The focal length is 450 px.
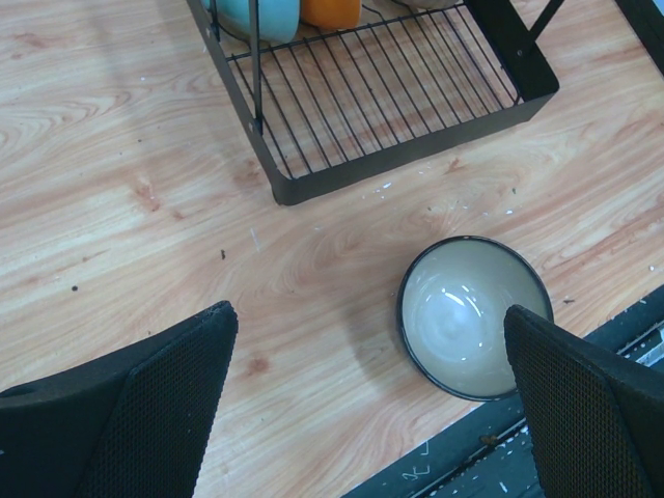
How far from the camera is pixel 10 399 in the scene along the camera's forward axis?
69 mm

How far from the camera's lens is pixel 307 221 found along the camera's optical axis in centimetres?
39.9

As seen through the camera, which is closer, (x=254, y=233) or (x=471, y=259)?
(x=471, y=259)

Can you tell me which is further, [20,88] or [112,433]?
[20,88]

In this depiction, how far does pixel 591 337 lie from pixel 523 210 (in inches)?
5.45

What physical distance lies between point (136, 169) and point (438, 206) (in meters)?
0.269

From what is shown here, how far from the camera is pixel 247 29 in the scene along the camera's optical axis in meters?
0.399

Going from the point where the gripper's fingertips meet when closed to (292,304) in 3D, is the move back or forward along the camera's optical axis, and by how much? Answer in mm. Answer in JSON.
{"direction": "forward", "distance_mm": 226}

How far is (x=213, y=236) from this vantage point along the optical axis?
38.4cm

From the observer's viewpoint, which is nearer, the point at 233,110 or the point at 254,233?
the point at 254,233

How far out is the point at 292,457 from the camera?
1.106 feet

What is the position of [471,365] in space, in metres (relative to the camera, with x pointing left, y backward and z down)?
(-0.113, -0.353, 0.095)

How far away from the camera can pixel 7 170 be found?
37.9 cm

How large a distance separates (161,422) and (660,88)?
25.72 inches

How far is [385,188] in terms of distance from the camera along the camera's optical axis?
42.0 cm

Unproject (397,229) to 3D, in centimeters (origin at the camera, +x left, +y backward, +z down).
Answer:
(-6.1, -40.8, -1.8)

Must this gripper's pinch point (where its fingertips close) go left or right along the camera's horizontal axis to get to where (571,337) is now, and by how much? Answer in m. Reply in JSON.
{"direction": "right", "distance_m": 0.046}

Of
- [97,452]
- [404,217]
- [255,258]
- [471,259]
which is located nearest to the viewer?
[97,452]

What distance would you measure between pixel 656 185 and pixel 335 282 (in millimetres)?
381

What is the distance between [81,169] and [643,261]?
1.760 ft

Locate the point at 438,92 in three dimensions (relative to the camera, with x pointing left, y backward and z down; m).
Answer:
(-0.113, -0.465, -0.164)

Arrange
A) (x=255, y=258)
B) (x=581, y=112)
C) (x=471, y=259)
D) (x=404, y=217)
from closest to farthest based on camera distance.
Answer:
1. (x=471, y=259)
2. (x=255, y=258)
3. (x=404, y=217)
4. (x=581, y=112)

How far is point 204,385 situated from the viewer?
12.3 centimetres

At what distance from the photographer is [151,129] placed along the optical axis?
408 millimetres

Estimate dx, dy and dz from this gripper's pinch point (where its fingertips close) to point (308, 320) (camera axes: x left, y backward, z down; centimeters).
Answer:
(3.1, -22.3, 3.8)

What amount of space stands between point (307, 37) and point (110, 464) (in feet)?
1.500

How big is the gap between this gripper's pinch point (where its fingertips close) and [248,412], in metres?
0.233
